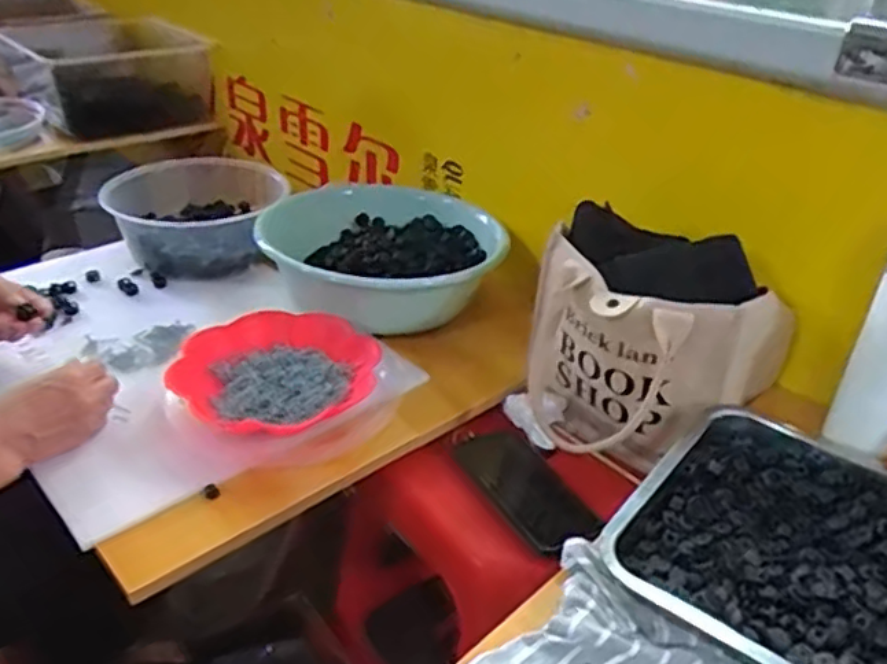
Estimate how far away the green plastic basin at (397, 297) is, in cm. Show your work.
Opposite edges: (253, 232), (510, 245)
True size: about 33.0 cm
Size in the image = sqrt((510 - 253)^2 + (245 - 232)^2) = 257 px
Focal length: about 780 px
Distance = focal length * true size / size in the image = 780 * 33.0 / 257 = 100.2 cm
